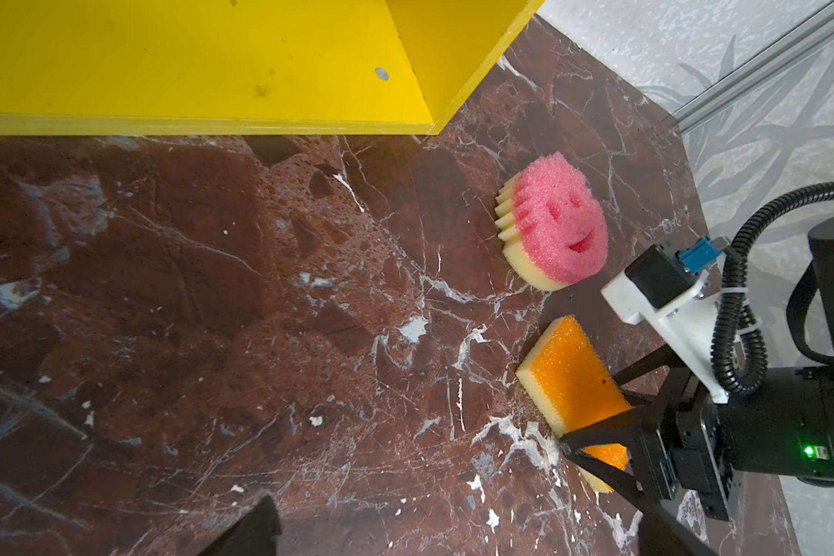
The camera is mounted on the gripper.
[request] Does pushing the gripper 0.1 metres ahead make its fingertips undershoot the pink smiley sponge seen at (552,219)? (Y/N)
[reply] Y.
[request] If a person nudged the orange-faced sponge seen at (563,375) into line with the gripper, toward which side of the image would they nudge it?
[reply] Left.
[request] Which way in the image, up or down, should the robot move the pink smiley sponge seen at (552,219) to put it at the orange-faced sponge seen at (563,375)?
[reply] Down.
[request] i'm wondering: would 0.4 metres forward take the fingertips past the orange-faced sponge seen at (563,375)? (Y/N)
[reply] Y.
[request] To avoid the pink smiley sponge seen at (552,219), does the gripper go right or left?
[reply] Left.
